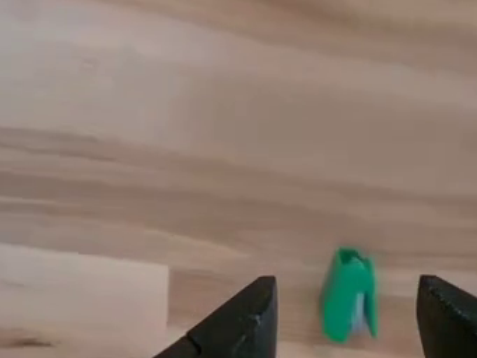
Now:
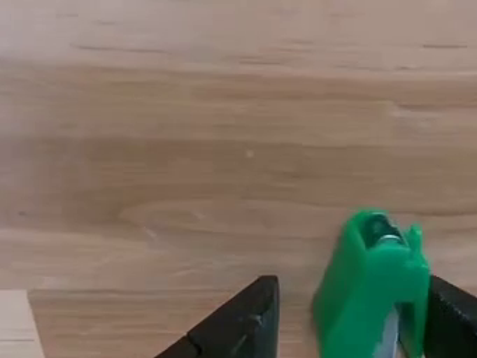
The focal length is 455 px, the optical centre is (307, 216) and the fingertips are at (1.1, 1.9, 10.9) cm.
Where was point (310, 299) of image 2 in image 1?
[320, 290]
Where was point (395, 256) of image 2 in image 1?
[359, 270]
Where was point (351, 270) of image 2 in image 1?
[338, 273]
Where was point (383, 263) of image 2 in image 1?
[353, 273]
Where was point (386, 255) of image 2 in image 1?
[354, 269]
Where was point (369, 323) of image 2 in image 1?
[346, 301]
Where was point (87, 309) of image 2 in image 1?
[199, 281]
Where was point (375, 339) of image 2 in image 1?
[349, 310]
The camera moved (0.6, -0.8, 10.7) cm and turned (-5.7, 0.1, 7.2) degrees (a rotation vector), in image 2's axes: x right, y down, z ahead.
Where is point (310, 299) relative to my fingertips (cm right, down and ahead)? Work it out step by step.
Same point in image 1: (320, 290)
Lens distortion: small
Corrected for the turn = (320, 290) rotated by (5.7, -0.1, -7.2) degrees = (325, 242)
Disparity in y = 242 − 299 = -57 px
Pixels from centre = 242 − 216 = 26 px
Depth = (focal length × move down − pixels from centre × move ahead) / disparity = (455 × (-0.8) − 26 × 10.7) / (-57) = (-364 − 278.2) / (-57) = -642.2 / (-57) = 11.3 cm
Right of the camera = (x − centre x) × depth / focal length = (310 − 307) × 11.3 / 455 = 0.1 cm
Down from the camera = (y − centre y) × depth / focal length = (299 − 216) × 11.3 / 455 = 2.1 cm
From the fingertips = (right, down, depth) − fingertips = (0.1, 2.1, 11.3) − (1.1, 1.9, 10.9) = (-1.0, 0.2, 0.4) cm
Would closing now pinch that exact spot? yes
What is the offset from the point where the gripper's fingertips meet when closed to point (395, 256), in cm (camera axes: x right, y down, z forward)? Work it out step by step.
Same point in image 1: (359, 270)
Lens distortion: small
Corrected for the turn = (359, 270) rotated by (5.7, -0.1, -7.2) degrees = (361, 218)
Disparity in y = 218 − 256 = -38 px
Pixels from centre = 218 − 216 = 2 px
Depth = (focal length × move down − pixels from centre × move ahead) / disparity = (455 × (-0.8) − 2 × 10.7) / (-38) = (-364 − 21.4) / (-38) = -385.4 / (-38) = 10.1 cm
Right of the camera = (x − centre x) × depth / focal length = (395 − 307) × 10.1 / 455 = 2.0 cm
Down from the camera = (y − centre y) × depth / focal length = (256 − 216) × 10.1 / 455 = 0.9 cm
From the fingertips = (right, down, depth) − fingertips = (2.0, 0.9, 10.1) − (1.1, 1.9, 10.9) = (0.9, -1.0, -0.8) cm
Would closing now pinch that exact spot? maybe
